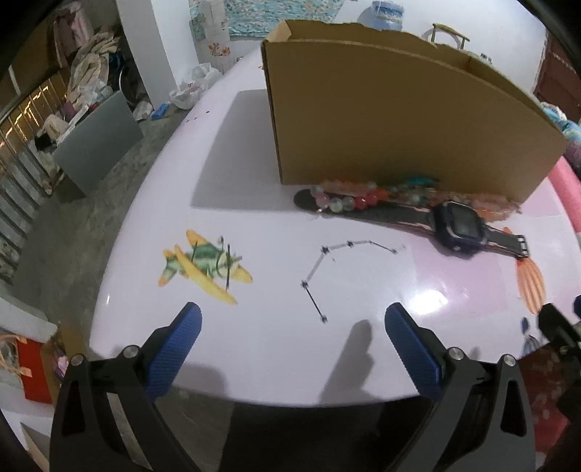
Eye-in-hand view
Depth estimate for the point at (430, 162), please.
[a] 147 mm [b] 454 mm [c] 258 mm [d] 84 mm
a

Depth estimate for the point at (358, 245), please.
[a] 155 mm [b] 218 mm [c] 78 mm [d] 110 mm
a

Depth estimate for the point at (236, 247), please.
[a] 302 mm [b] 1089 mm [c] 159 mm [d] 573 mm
c

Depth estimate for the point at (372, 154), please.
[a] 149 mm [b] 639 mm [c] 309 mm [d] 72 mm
a

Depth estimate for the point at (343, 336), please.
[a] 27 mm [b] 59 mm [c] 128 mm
c

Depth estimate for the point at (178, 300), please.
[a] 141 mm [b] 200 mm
a

